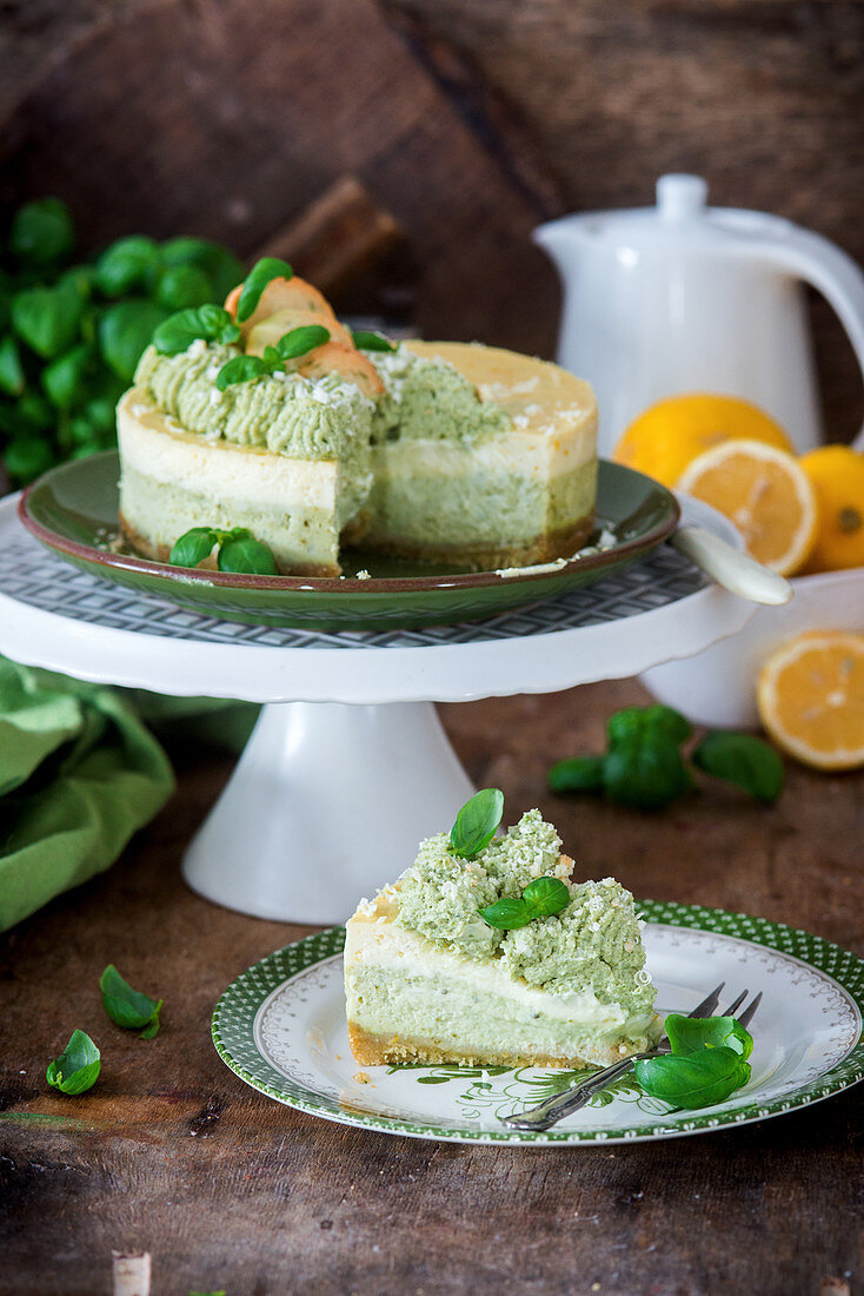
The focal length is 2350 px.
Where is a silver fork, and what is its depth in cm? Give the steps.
Position in the image: (618, 1070)
Opposite edges: (514, 1129), (761, 992)
Size in pixels = √((761 - 514)² + (1129 - 992)²) = 282 px
Real size ≈ 8.6 cm
Depth = focal length × real size / size in pixels = 2350 × 8.6 / 282 = 71.7 cm
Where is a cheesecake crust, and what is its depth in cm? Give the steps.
Position in the image: (439, 1052)
Opposite edges: (351, 1047), (626, 1055)
Size in pixels = √((626 - 351)² + (1055 - 1047)²) = 275 px
Real size ≈ 8.8 cm
Depth = focal length × real size / size in pixels = 2350 × 8.8 / 275 = 75.2 cm
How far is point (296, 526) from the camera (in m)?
0.816
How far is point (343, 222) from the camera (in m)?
1.206
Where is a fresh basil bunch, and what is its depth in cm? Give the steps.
Position in the image: (663, 762)
Opposite edges: (550, 769), (781, 762)
Size in pixels = √((781 - 550)² + (769 - 762)²) = 231 px
Real size ≈ 9.7 cm
Depth = focal length × real size / size in pixels = 2350 × 9.7 / 231 = 98.7 cm
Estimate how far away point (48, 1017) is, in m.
0.814
